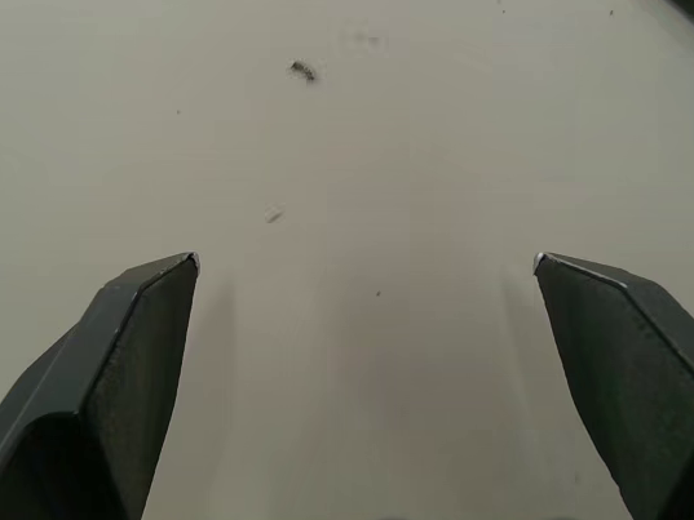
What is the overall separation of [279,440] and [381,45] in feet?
0.478

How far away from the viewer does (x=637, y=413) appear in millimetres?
73

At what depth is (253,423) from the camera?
0.368 feet

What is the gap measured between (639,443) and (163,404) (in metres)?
0.069

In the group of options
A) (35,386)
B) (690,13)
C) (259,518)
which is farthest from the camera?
(690,13)

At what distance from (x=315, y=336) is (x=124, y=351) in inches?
2.58

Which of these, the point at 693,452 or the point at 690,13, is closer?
the point at 693,452

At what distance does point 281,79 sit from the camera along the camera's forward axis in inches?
7.10

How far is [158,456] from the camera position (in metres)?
0.077

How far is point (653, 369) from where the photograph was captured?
69 mm

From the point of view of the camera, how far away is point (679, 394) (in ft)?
0.213

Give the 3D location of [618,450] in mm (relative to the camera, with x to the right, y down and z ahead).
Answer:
(40, 28, 77)

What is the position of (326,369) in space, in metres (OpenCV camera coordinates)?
(-0.005, 0.026, 0.121)

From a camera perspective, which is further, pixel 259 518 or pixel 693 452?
pixel 259 518

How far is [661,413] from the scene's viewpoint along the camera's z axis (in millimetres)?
68

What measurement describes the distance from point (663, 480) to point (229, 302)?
0.097 meters

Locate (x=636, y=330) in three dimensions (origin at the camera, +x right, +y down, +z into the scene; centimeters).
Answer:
(4.0, 1.0, 7.2)

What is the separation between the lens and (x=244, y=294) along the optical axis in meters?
0.133

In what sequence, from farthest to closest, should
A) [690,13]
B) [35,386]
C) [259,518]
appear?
[690,13]
[259,518]
[35,386]

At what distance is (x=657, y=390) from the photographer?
0.225ft

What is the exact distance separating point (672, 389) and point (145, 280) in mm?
73

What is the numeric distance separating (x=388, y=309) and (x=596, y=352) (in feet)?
0.181
